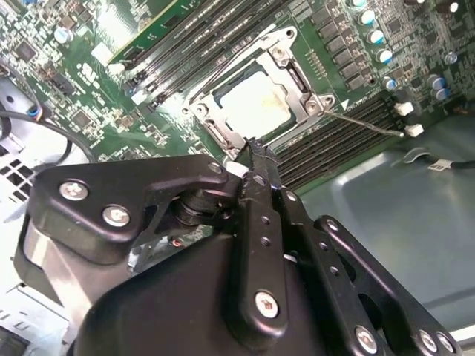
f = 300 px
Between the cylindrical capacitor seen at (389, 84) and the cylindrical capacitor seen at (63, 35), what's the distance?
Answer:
The distance is about 23.0cm.
